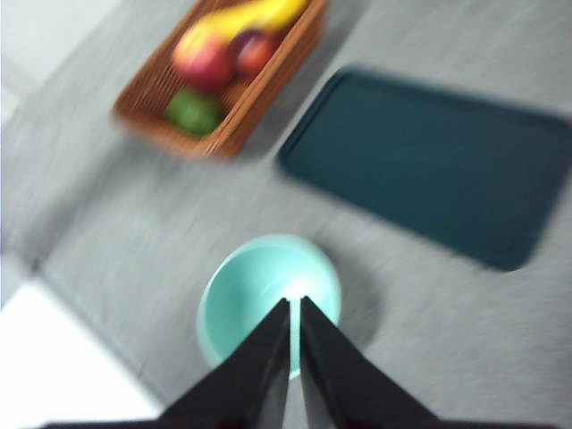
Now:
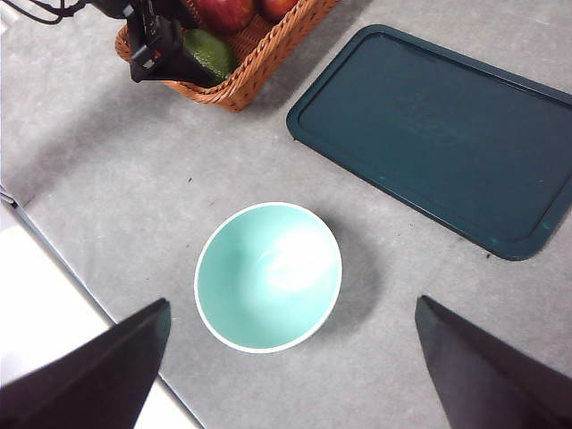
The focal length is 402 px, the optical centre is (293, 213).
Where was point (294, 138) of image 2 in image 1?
[284, 178]
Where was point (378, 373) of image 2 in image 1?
hidden
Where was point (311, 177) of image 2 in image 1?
[305, 211]
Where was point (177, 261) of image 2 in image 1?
[184, 304]
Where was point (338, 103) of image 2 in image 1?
[324, 140]
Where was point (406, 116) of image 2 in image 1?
[388, 146]
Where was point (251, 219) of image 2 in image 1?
[250, 256]
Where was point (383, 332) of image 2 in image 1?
[388, 353]
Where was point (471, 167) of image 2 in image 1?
[453, 186]
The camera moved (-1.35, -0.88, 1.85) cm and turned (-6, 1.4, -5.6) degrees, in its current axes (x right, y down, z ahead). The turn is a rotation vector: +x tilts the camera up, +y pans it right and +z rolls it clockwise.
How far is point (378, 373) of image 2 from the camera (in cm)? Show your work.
Match in image 1: hidden, so can't triangulate
Estimated depth ≈ 31.6 cm
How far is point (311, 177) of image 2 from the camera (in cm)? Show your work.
Match in image 1: (305, 211)
Lens distortion: small
Without the rotation = (305, 211) rotated by (6, -1.4, 5.6) degrees = (297, 170)
Parallax in x = 297 - 311 = -14 px
Pixels from centre = 297 - 293 = 4 px
Depth = (focal length · move right - pixels from centre · move ahead) / parallax = (402 · (-1.35) - 4 · 1.85) / (-14) = (-542.7 - 7.4) / (-14) = -550.1 / (-14) = 39.3 cm
